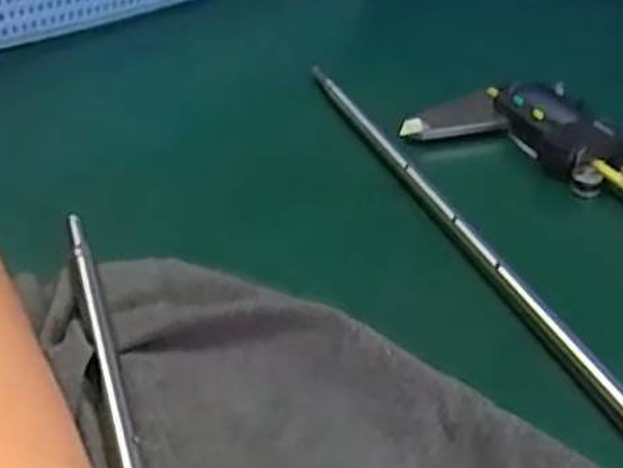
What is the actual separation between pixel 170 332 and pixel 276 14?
13.40 inches

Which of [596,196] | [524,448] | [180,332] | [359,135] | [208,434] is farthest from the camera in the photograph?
[359,135]

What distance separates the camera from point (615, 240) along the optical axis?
0.973 feet

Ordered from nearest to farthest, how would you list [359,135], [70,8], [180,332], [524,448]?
[524,448] < [180,332] < [359,135] < [70,8]

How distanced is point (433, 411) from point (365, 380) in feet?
0.07

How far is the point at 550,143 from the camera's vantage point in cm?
31.5

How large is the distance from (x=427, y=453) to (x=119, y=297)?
0.367ft

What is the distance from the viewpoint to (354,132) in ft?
1.16

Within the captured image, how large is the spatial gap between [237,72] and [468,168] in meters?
0.23

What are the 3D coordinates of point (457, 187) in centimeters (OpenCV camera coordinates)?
(6.1, -1.9, 34.3)

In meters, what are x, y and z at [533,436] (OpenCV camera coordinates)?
(0.054, 0.049, 0.200)

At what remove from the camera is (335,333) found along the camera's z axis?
0.767 feet

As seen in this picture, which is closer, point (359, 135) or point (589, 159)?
point (589, 159)

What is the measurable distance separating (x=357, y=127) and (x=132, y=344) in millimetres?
146

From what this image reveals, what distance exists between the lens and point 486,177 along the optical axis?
0.34 m

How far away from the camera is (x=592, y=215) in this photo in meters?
0.31

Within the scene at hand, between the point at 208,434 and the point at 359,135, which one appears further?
the point at 359,135

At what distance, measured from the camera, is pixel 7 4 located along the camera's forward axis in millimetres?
427

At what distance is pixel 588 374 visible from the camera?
224mm

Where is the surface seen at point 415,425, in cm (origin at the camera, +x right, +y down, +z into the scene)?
(2.7, 4.9, 21.4)

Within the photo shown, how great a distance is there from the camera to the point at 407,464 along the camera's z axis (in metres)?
0.21

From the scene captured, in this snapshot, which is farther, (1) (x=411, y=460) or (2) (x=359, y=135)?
(2) (x=359, y=135)

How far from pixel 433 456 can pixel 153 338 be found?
0.09 metres
